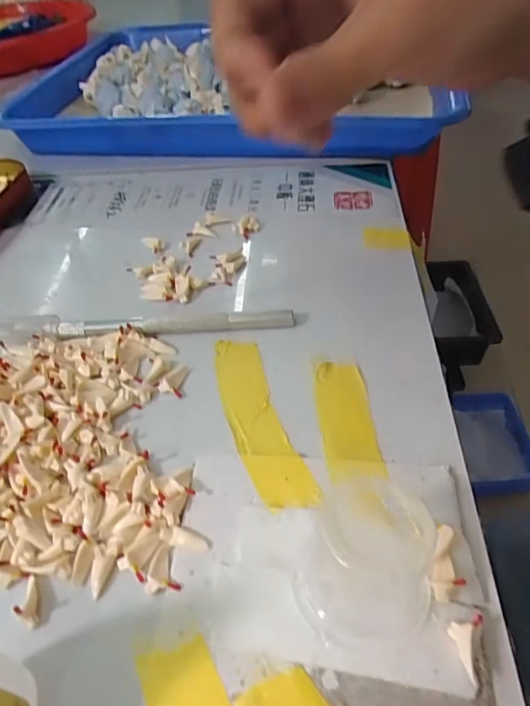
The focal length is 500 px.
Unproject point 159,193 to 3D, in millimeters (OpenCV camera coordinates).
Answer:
(-70, -102, 342)

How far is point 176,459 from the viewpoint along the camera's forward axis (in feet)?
0.59

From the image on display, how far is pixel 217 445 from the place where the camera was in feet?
0.60

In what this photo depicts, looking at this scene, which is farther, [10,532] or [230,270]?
[230,270]

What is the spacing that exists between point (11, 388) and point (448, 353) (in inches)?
43.15

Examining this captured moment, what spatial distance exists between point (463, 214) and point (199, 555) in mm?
1277

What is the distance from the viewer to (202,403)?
201 mm

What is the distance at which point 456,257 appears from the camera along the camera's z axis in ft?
4.44

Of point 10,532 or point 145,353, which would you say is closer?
point 10,532

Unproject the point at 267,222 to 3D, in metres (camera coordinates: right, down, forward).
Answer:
(0.001, -0.075, 0.308)

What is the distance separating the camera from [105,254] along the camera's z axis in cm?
30.2

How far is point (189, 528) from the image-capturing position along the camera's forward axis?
15.7cm

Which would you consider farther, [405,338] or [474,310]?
[474,310]

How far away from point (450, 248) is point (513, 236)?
0.15 m

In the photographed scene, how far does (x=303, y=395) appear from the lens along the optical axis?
7.99 inches

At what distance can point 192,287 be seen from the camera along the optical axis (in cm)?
26.0

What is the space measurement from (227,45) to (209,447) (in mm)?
137

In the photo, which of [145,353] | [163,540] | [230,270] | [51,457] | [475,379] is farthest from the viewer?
[475,379]

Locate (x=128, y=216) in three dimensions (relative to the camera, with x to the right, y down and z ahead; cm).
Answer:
(-8.7, -8.4, 32.5)

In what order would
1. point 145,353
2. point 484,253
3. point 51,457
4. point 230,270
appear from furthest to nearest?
point 484,253
point 230,270
point 145,353
point 51,457

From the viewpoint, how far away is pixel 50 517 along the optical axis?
0.16 metres

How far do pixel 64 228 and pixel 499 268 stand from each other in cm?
128.3

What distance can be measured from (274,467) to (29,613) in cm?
9.0
